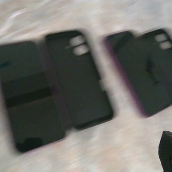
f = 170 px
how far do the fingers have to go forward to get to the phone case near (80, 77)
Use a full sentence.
Looking down the gripper's axis, the fingertips are behind the phone case near (80, 77) by 15.9 cm.

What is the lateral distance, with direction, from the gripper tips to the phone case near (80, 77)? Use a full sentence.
Taken left-right from the claw, the phone case near (80, 77) is located 0.5 cm to the right.

